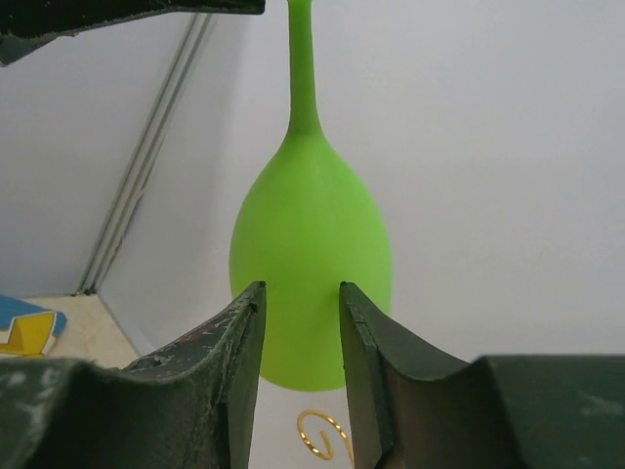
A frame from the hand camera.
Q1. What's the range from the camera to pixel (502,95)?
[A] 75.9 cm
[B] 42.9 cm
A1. [B]

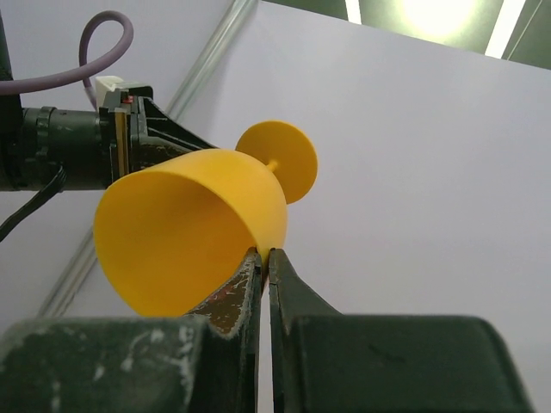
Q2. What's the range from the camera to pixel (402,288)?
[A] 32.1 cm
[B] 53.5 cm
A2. [B]

